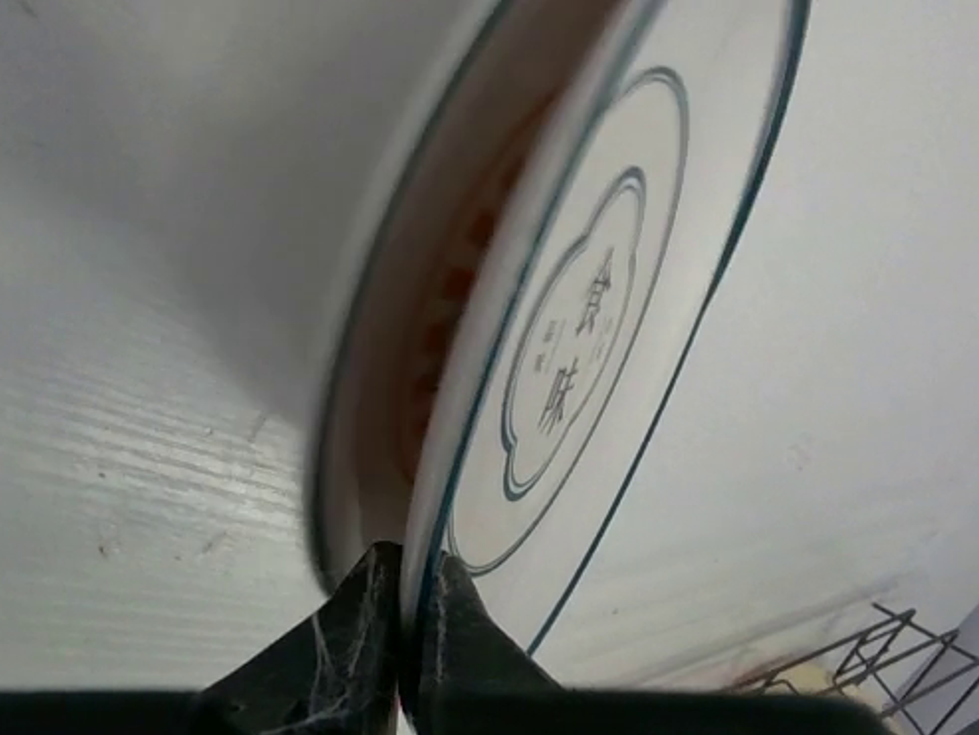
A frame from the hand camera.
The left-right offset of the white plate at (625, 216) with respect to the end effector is fifty-two millimetres to the right.
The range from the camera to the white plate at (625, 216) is two hundred three millimetres.
